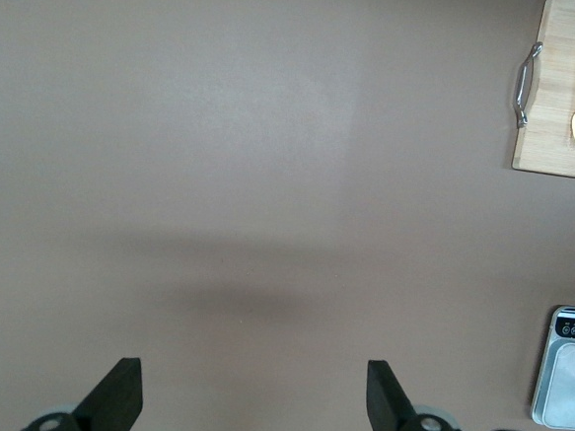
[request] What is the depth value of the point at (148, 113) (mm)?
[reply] 516 mm
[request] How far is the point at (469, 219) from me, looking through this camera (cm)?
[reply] 58.1 cm
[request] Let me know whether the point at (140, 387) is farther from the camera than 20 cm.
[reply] Nope
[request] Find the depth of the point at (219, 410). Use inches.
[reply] 23.0 in
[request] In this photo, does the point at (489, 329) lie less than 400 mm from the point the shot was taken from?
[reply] Nope
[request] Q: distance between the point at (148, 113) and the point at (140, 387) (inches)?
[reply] 17.3 in
